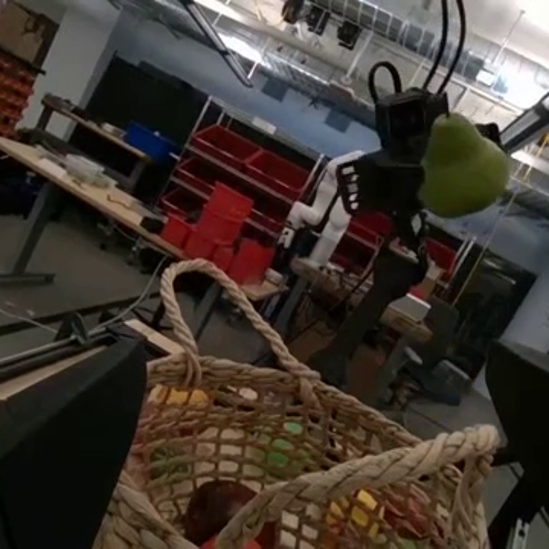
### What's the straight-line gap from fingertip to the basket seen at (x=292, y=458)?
About 14.2in

